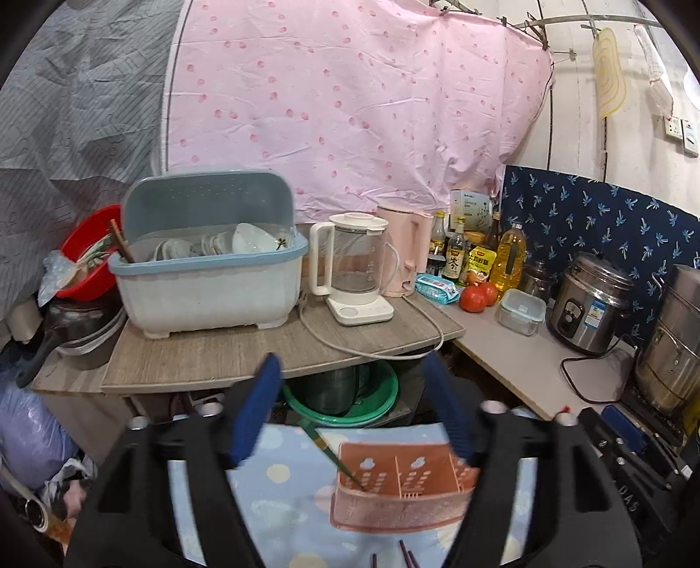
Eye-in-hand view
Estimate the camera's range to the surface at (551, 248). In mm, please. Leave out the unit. 880
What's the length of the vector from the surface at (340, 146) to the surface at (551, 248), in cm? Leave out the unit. 90.9
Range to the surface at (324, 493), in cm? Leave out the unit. 29.0
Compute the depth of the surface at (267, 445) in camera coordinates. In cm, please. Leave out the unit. 35.4
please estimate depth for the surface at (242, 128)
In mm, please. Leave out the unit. 562
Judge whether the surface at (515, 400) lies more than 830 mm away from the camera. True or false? false
